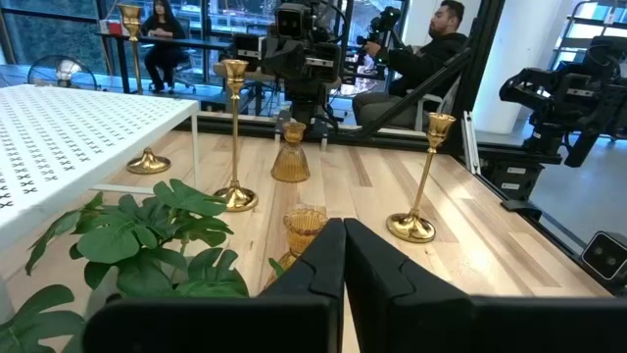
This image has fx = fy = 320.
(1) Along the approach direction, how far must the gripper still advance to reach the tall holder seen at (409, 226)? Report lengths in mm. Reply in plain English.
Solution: 290 mm more.
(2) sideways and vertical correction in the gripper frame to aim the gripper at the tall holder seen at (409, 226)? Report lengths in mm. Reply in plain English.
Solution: Go 118 mm right and 153 mm down.
